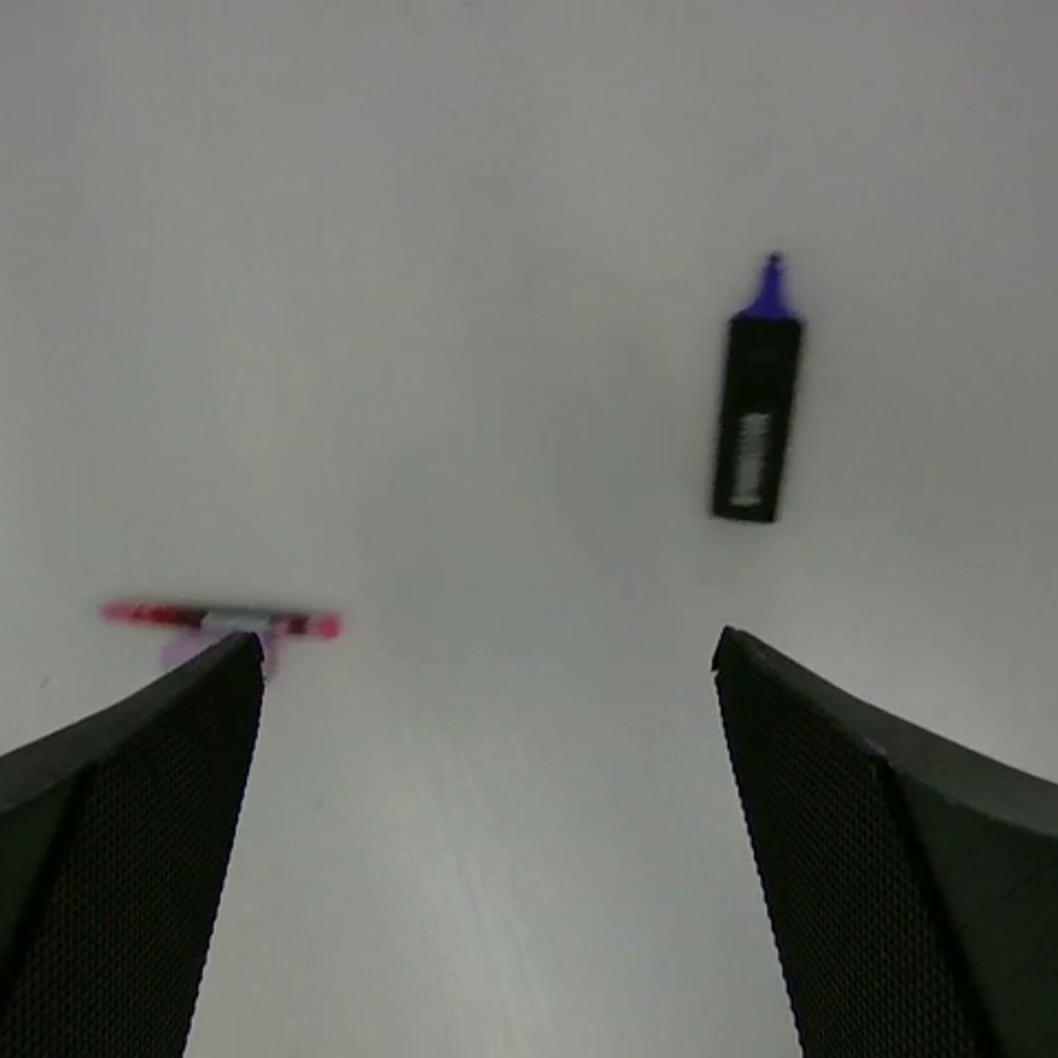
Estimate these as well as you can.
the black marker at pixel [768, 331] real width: 25 mm
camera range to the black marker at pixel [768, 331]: 308 mm
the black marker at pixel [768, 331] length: 98 mm
